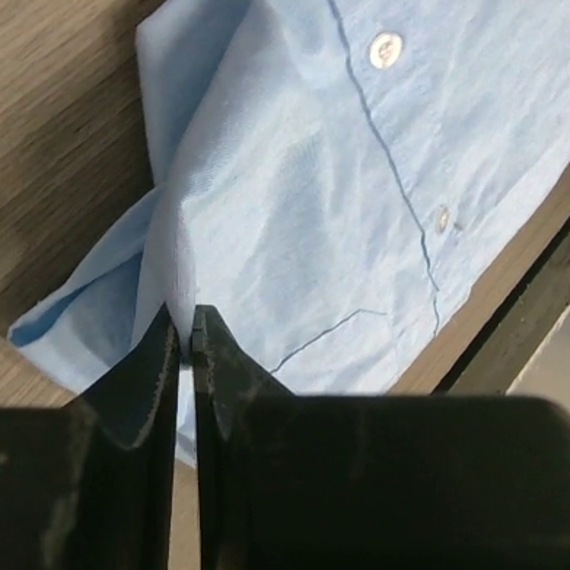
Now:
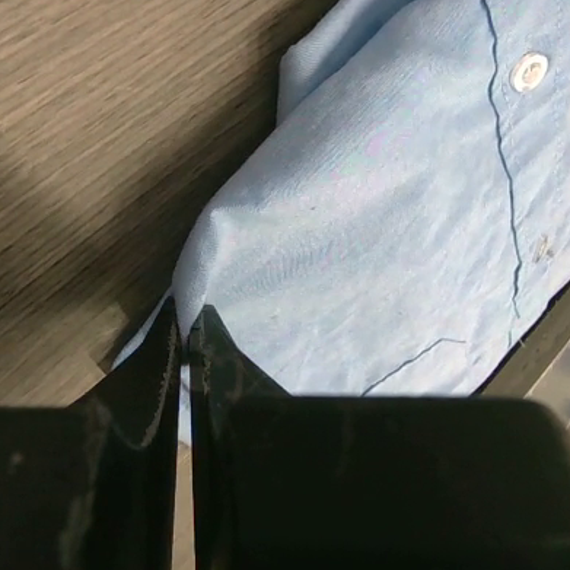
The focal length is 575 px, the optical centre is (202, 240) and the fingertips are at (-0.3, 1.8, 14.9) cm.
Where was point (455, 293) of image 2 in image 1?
[362, 261]
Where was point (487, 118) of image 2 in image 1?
[349, 92]
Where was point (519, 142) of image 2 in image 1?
[389, 114]
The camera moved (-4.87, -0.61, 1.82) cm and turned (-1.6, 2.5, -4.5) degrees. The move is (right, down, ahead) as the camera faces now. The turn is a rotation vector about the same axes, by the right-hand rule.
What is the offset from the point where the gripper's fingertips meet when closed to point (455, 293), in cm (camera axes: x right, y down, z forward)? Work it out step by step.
Same point in image 1: (362, 261)
Lens distortion: small
Without the rotation = (362, 261) rotated by (1.6, -2.5, 4.5) degrees = (334, 256)
Parallax in x = 334 - 455 = -121 px
Pixels from centre = 334 - 202 = 132 px
Depth = (focal length * move right - pixels from centre * move ahead) / parallax = (575 * (-4.87) - 132 * 1.82) / (-121) = (-2800.25 - 240.24) / (-121) = -3040.49 / (-121) = 25.1 cm
Right of the camera = (x - centre x) * depth / focal length = (455 - 202) * 25.1 / 575 = 11.0 cm
Down from the camera = (y - centre y) * depth / focal length = (293 - 240) * 25.1 / 575 = 2.3 cm
From the fingertips = (right, down, depth) - fingertips = (11.0, 2.3, 25.1) - (-0.3, 1.8, 14.9) = (11.3, 0.5, 10.2) cm
Would the fingertips close on that exact spot? no
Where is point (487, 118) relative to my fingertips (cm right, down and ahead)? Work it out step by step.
Same point in image 1: (349, 92)
Lens distortion: small
Without the rotation = (349, 92) rotated by (1.6, -2.5, 4.5) degrees = (335, 87)
Parallax in x = 335 - 487 = -152 px
Pixels from centre = 335 - 202 = 133 px
Depth = (focal length * move right - pixels from centre * move ahead) / parallax = (575 * (-4.87) - 133 * 1.82) / (-152) = (-2800.25 - 242.06) / (-152) = -3042.31 / (-152) = 20.0 cm
Right of the camera = (x - centre x) * depth / focal length = (487 - 202) * 20.0 / 575 = 9.9 cm
Down from the camera = (y - centre y) * depth / focal length = (118 - 240) * 20.0 / 575 = -4.2 cm
From the fingertips = (right, down, depth) - fingertips = (9.9, -4.2, 20.0) - (-0.3, 1.8, 14.9) = (10.2, -6.0, 5.1) cm
Would the fingertips close on that exact spot? no
